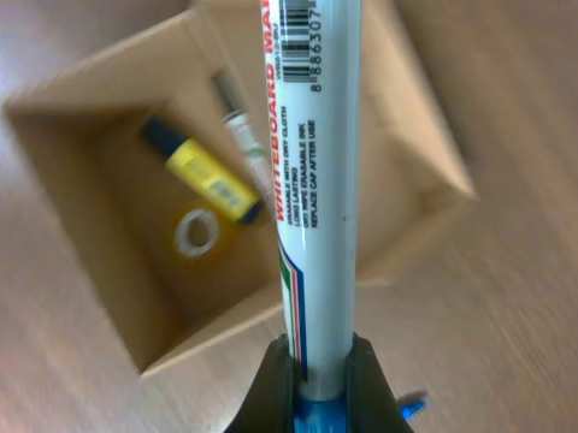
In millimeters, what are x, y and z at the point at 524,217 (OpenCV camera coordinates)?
(215, 1, 338)

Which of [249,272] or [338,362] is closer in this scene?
[338,362]

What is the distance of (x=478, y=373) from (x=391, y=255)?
138 millimetres

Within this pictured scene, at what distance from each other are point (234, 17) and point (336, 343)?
0.775 ft

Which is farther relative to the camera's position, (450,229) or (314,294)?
(450,229)

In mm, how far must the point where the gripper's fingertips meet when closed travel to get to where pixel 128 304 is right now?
222

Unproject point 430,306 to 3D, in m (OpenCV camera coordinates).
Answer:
(0.129, 0.081, 0.345)

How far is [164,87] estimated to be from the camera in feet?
1.08

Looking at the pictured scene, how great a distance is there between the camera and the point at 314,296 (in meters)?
0.07

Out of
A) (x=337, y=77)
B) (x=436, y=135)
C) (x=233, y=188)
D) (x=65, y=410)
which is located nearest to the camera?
(x=337, y=77)

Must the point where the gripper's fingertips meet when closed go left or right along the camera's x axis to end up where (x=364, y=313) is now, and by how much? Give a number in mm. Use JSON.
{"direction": "right", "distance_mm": 60}

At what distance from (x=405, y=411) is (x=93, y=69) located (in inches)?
14.37

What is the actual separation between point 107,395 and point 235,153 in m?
0.24

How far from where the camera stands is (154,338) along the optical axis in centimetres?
29.1

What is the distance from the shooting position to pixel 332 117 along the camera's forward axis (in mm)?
63

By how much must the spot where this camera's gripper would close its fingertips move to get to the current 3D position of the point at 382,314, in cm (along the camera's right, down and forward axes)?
(7.6, 5.4, 25.2)

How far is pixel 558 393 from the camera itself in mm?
344

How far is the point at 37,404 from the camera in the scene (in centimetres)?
36.1

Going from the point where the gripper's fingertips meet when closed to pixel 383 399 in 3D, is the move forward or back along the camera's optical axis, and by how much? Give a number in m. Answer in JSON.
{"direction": "back", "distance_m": 0.032}

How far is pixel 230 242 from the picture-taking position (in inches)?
13.67

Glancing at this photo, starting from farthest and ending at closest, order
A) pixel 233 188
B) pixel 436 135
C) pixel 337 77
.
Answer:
pixel 233 188
pixel 436 135
pixel 337 77

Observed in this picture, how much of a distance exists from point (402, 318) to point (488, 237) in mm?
107

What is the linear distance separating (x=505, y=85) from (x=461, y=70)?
0.139 feet

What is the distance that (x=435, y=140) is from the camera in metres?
0.30

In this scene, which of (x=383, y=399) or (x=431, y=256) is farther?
(x=431, y=256)

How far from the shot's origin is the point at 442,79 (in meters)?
0.34

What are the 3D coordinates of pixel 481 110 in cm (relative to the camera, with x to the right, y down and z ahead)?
(17.3, -9.6, 33.6)
